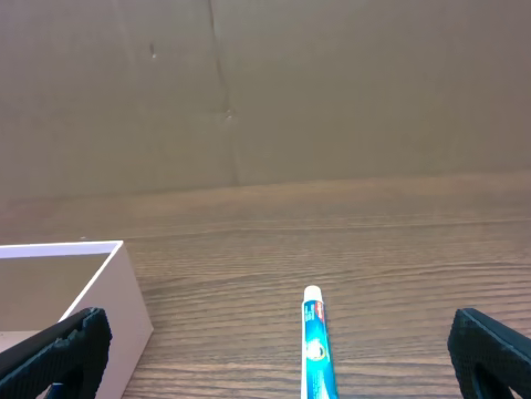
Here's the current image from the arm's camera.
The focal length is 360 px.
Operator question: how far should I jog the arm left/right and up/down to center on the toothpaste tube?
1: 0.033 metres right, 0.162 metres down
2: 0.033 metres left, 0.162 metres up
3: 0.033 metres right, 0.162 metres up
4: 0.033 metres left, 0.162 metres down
1
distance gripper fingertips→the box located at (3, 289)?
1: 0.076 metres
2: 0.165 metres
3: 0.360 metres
3
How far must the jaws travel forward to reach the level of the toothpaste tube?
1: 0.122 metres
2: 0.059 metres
1
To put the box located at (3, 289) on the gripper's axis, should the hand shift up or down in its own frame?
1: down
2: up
1
